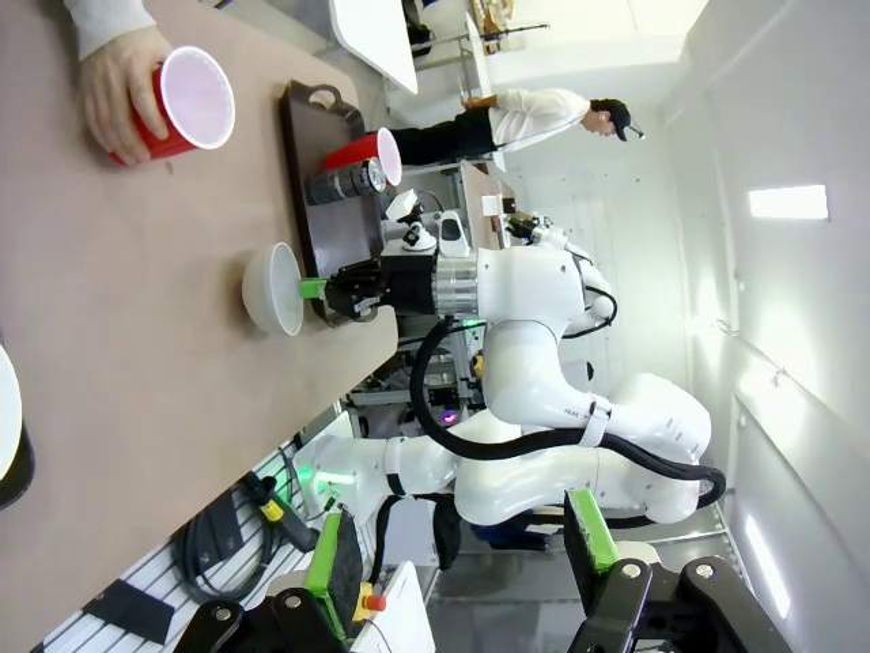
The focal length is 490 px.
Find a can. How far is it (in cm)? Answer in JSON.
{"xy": [363, 177], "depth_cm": 71.5}
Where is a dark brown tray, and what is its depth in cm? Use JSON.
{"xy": [340, 231], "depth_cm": 81.6}
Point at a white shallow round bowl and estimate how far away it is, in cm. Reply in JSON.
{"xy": [14, 418], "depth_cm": 26.3}
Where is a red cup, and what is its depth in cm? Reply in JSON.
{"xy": [375, 146], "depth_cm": 72.5}
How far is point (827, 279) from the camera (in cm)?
196.5
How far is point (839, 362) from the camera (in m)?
1.889
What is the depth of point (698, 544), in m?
3.123
